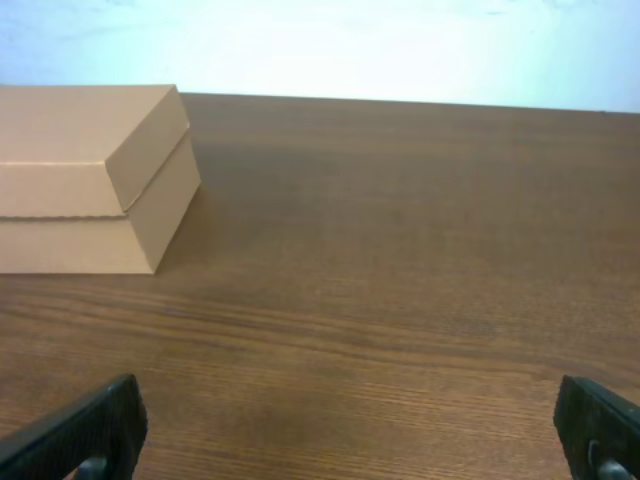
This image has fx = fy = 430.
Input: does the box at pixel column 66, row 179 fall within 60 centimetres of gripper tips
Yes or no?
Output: yes
